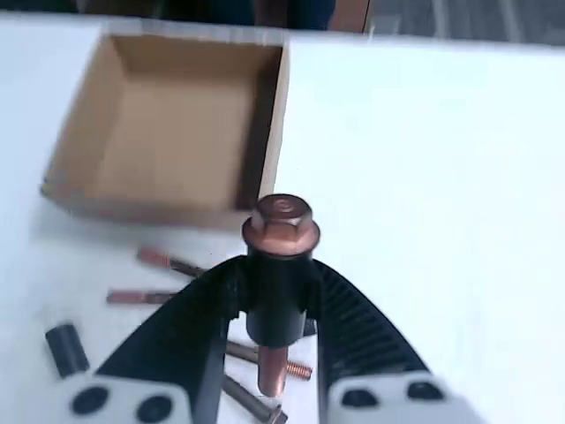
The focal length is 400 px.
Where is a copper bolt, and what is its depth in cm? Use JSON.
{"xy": [281, 229], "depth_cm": 11.4}
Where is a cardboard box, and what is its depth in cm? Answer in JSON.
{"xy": [169, 140], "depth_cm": 33.5}
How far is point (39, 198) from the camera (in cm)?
31.7
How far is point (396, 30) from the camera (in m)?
1.318
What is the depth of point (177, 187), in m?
0.316
